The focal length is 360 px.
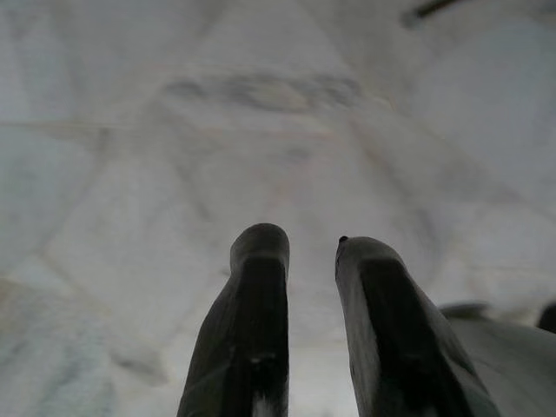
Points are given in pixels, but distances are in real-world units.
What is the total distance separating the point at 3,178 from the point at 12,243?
0.530 ft

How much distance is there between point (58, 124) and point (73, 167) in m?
0.115

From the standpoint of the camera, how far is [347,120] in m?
0.688

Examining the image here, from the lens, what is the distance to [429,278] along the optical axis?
622 mm

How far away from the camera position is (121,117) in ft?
2.673

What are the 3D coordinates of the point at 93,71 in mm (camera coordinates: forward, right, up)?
(838, -446, 321)

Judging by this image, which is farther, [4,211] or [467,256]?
[4,211]

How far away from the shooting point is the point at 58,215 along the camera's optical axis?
2.615 feet

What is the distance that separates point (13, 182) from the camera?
0.829 meters

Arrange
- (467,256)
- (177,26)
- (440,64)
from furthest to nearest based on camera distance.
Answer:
(177,26) > (440,64) > (467,256)

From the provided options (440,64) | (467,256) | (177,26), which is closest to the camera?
(467,256)

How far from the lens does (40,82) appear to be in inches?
33.44

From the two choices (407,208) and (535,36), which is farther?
(535,36)

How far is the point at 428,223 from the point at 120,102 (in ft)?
2.366

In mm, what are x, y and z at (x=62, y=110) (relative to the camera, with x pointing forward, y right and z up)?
(836, -517, 227)

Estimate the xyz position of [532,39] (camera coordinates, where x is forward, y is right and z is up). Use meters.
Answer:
(0.804, 0.579, 0.381)

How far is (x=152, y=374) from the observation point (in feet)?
2.142

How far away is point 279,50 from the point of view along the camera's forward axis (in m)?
0.775

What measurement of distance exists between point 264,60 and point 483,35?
504 mm

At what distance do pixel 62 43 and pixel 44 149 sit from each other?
26.4cm

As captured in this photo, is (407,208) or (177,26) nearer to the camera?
(407,208)

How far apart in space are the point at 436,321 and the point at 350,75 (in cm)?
72.6

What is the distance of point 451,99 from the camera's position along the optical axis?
2.444 feet
